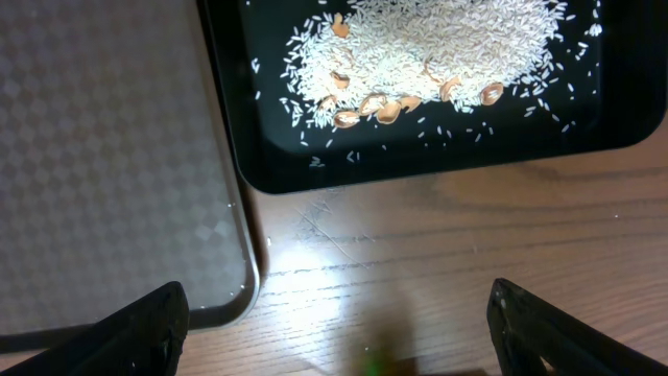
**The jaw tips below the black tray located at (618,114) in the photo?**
Yes.

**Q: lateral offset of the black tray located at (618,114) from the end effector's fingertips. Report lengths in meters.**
Around 0.206 meters to the right.

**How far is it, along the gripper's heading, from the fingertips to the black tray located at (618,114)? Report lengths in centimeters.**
Approx. 17.1 centimeters.

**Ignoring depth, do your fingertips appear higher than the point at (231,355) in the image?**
Yes.

